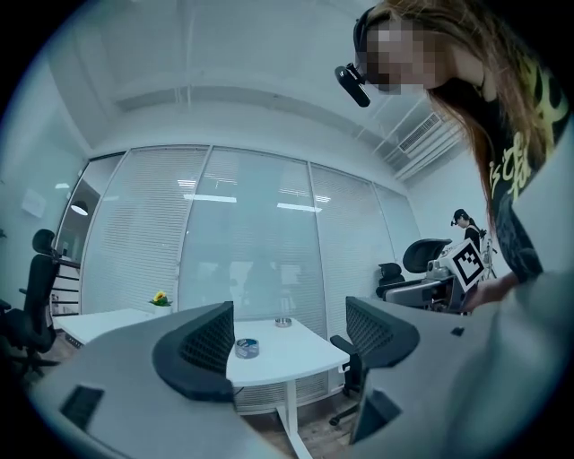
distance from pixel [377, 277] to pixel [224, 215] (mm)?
1532 mm
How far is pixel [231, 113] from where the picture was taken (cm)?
142.3 cm
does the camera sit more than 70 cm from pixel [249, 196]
yep
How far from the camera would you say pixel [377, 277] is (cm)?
119.6 cm
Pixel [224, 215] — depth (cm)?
97.2 cm
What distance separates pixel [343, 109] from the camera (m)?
1.566 m
